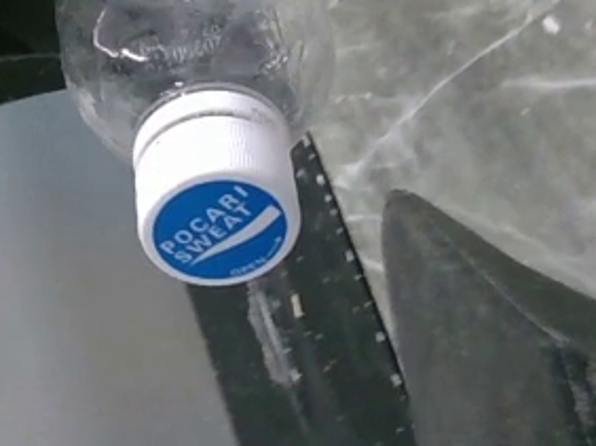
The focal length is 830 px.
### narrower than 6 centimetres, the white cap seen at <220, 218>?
Yes

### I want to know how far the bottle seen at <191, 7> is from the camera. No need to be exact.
From the lens, the bottle seen at <191, 7> is about 18 centimetres away.

